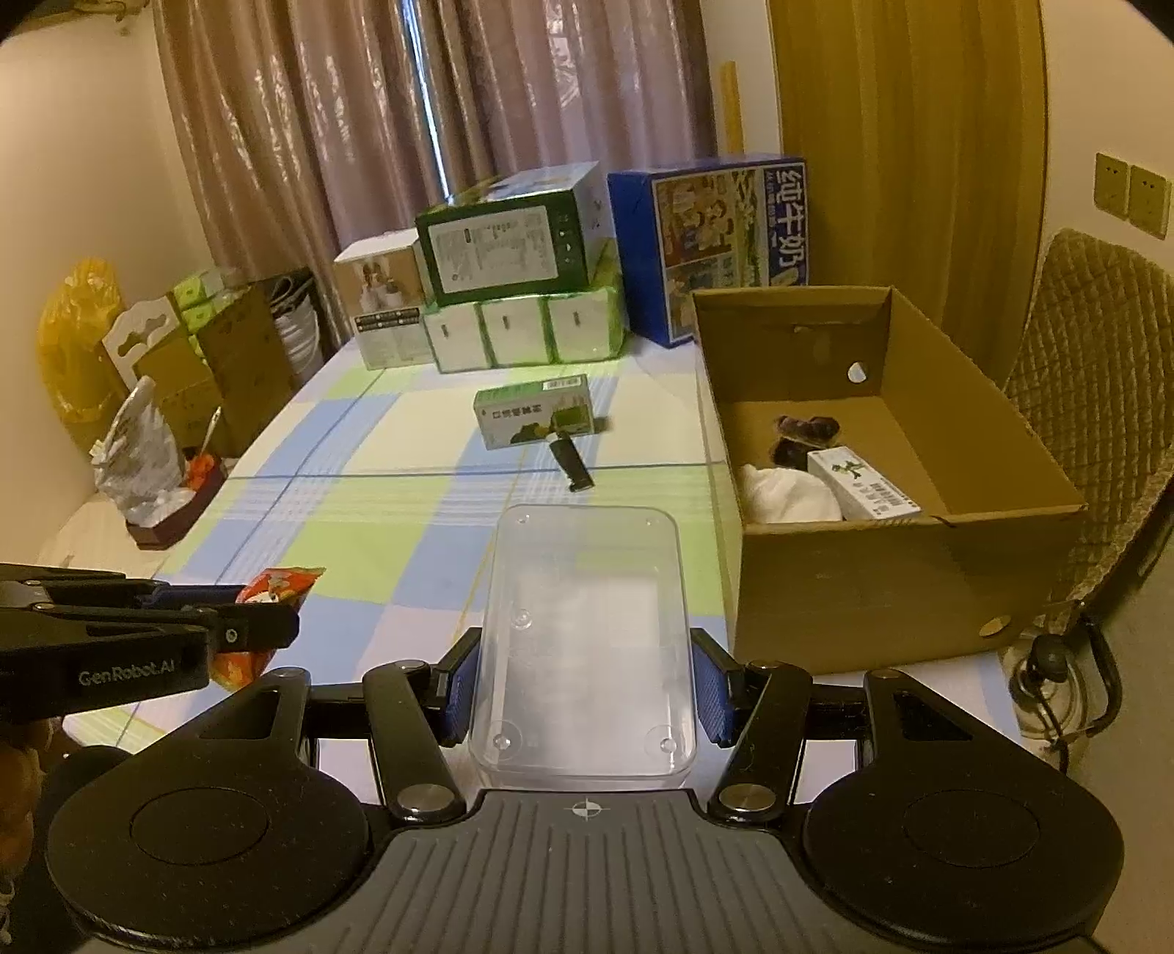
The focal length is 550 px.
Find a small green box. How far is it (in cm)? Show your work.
Position in the image: (527, 412)
Edge pixels: (478, 421), (591, 402)
Span in pixels = sqrt((591 - 478)^2 + (421 - 402)^2) = 115 px
Actual span ≈ 11.6 cm
Depth = focal length * actual span / span in pixels = 550 * 11.6 / 115 = 55.5 cm
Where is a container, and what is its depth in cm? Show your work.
Position in the image: (585, 680)
Edge pixels: (481, 646), (689, 649)
Span in pixels = sqrt((689 - 481)^2 + (649 - 646)^2) = 208 px
Actual span ≈ 4.9 cm
Depth = focal length * actual span / span in pixels = 550 * 4.9 / 208 = 13.0 cm
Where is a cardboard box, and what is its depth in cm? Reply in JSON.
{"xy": [955, 577], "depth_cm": 25.3}
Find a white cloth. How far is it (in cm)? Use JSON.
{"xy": [776, 494], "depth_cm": 38.5}
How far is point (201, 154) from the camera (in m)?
1.346
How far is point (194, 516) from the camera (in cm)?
103.3
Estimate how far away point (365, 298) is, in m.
0.705
